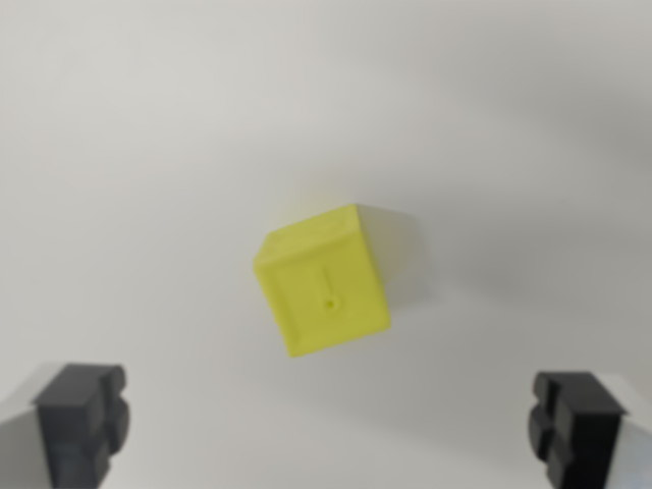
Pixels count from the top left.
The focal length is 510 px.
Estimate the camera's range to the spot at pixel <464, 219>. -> 28.8 cm
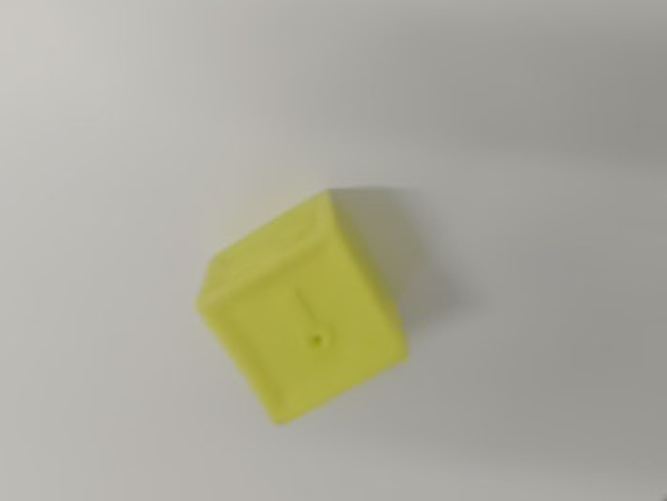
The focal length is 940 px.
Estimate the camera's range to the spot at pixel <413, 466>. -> 38.7 cm
